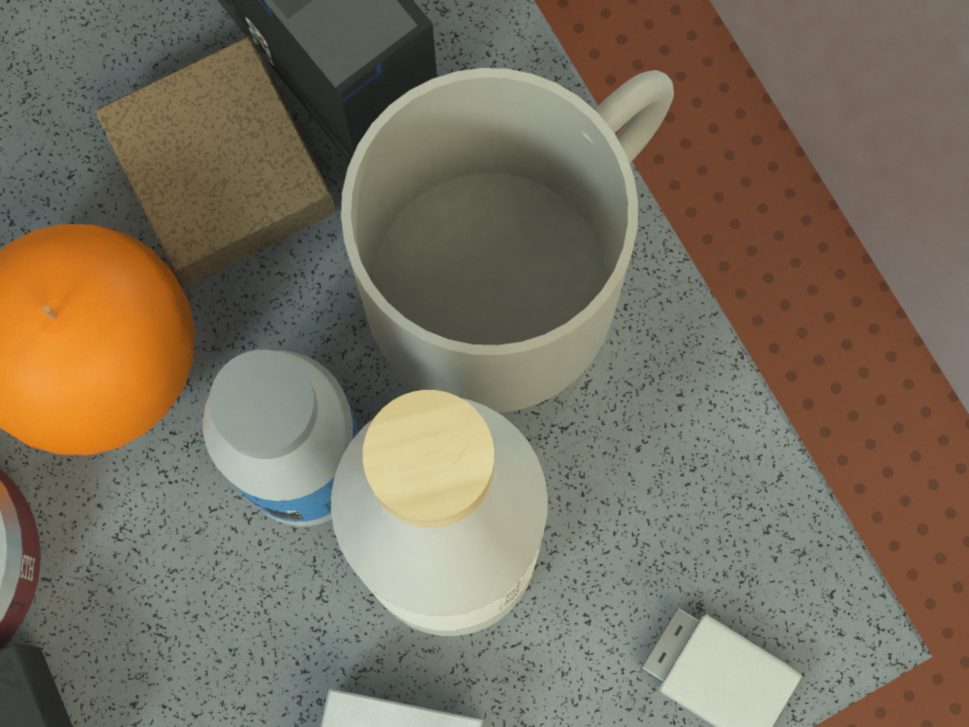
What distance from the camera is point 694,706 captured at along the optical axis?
0.634 meters

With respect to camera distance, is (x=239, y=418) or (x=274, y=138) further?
(x=274, y=138)

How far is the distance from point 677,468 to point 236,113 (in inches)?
7.82

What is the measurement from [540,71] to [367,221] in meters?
0.106

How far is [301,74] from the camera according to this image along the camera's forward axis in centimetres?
63.6

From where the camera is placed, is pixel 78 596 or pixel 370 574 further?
pixel 78 596

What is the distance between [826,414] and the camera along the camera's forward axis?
1.363 m

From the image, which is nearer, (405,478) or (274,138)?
(405,478)

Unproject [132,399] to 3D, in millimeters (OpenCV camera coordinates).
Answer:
(-114, 12, 609)

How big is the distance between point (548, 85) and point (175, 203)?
0.151m

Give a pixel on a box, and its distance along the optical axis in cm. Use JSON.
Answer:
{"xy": [216, 161], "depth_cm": 65.6}

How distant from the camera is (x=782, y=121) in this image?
1.405m

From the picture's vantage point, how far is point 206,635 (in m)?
0.650

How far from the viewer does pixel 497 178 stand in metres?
0.676

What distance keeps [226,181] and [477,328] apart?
10.2 centimetres

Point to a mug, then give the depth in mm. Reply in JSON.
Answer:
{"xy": [497, 229], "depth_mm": 673}

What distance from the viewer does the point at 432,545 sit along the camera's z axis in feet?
1.561

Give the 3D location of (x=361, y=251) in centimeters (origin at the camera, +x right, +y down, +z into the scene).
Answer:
(-4.0, -3.7, 61.3)

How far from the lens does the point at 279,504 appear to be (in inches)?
23.27
